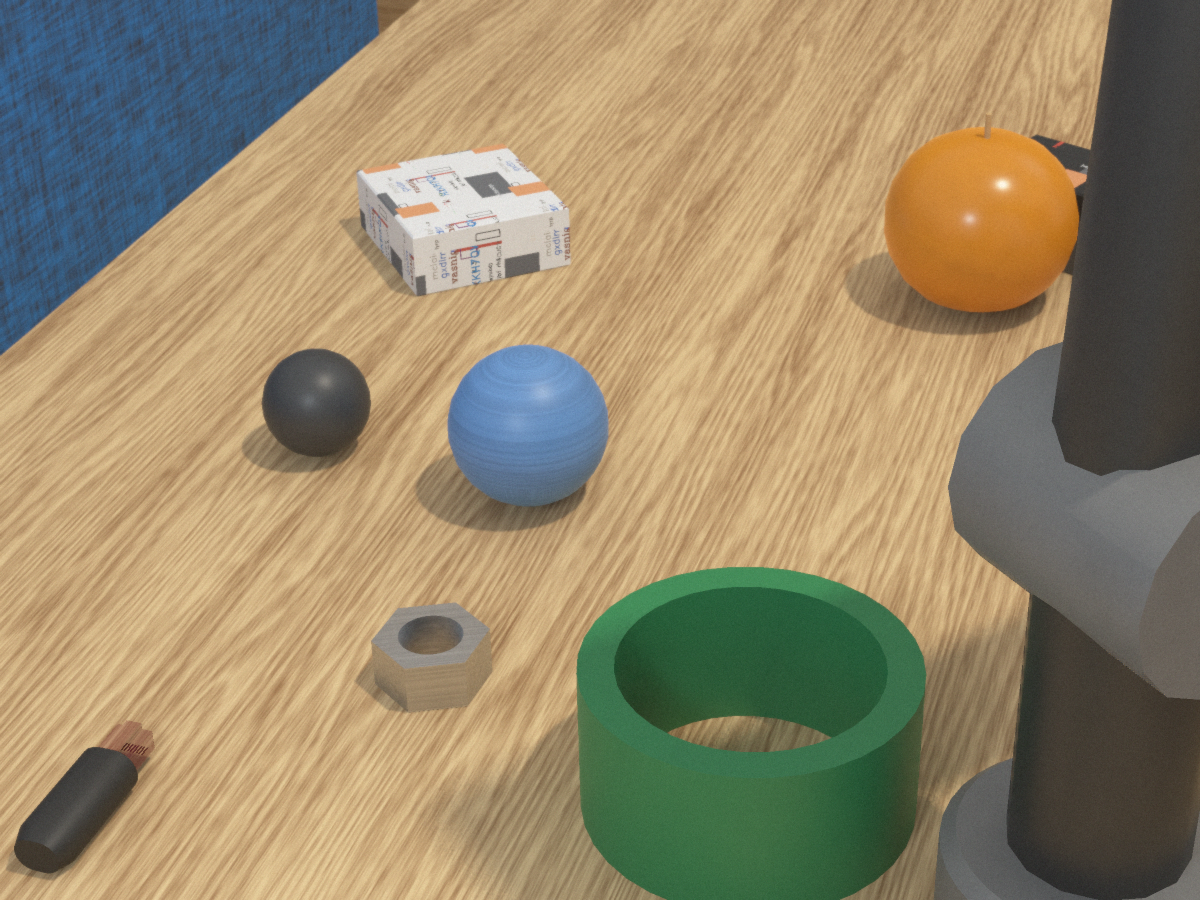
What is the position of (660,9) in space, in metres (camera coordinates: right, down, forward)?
(0.034, -0.250, 1.189)

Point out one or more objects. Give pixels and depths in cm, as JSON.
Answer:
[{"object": "ball", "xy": [528, 425], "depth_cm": 70.7}]

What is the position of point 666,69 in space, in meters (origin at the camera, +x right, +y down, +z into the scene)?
(0.035, -0.201, 1.108)

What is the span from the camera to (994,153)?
827 millimetres

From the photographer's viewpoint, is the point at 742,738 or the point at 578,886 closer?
the point at 578,886

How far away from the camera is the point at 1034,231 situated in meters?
0.820

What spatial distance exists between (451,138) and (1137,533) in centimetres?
63.7

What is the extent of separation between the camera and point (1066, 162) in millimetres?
899

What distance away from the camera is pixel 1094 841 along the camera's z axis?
51.0 cm

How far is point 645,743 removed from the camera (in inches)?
21.79

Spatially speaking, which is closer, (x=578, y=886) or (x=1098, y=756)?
(x=1098, y=756)

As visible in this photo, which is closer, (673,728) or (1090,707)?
(1090,707)

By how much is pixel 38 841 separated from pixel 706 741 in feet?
0.640

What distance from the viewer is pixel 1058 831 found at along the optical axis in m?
0.514

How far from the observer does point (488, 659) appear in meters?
0.655

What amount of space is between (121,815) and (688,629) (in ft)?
0.569

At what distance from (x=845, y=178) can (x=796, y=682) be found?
16.12 inches

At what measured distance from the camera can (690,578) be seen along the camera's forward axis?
24.36 inches
